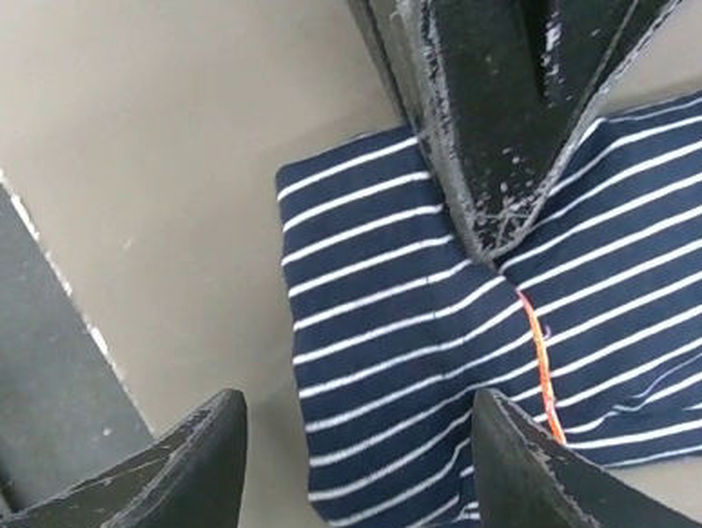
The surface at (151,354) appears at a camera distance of 16 cm.
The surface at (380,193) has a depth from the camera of 15 cm.
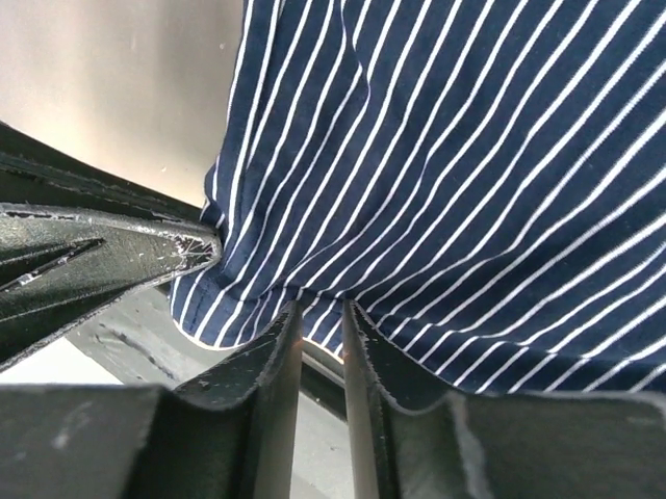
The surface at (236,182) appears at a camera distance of 13 cm.
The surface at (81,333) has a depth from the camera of 27 cm.
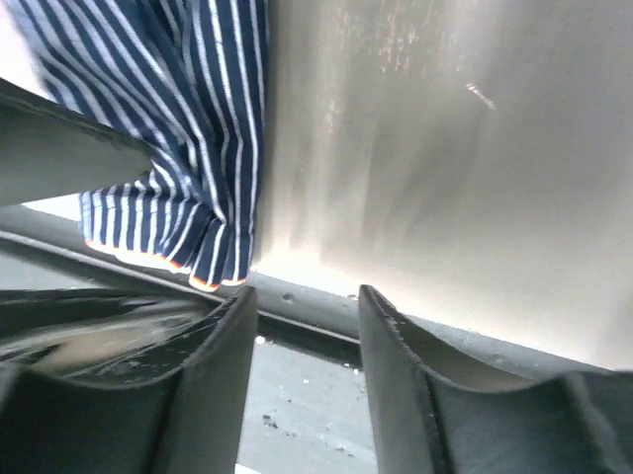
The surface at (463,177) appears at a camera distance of 14 cm.
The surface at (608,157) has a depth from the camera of 12 cm.
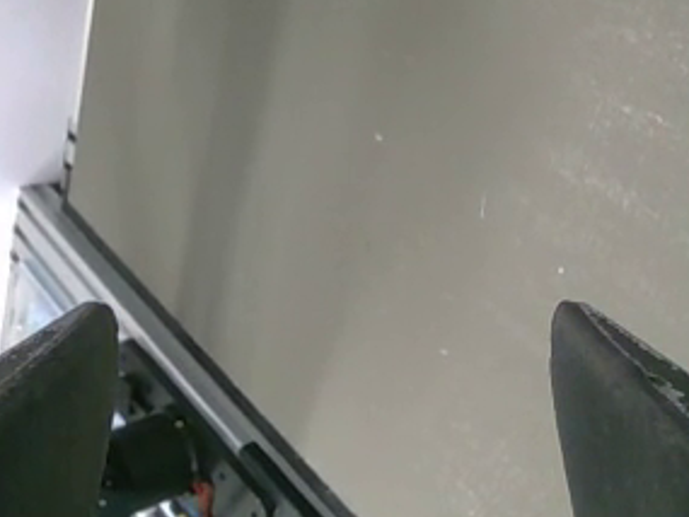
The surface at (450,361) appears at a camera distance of 50 cm.
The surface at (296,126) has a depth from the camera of 56 cm.
